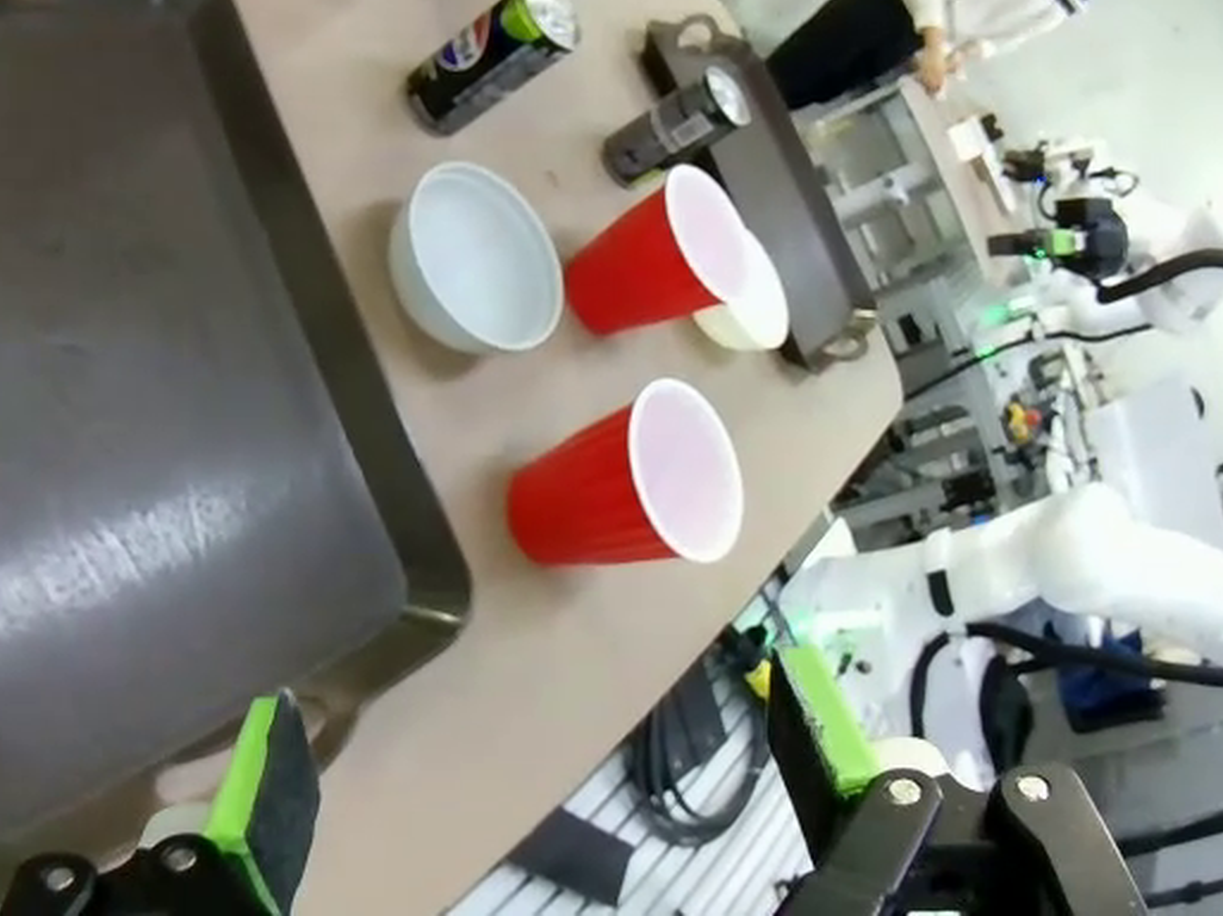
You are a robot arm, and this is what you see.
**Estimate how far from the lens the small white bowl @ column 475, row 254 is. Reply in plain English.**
Seen from the camera, the small white bowl @ column 475, row 254 lies at a depth of 0.522 m.

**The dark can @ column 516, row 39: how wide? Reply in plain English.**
The dark can @ column 516, row 39 measures 0.048 m across.

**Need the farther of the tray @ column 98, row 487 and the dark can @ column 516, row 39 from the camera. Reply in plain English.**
Checking the tray @ column 98, row 487 against the dark can @ column 516, row 39, the farther from the camera turns out to be the dark can.

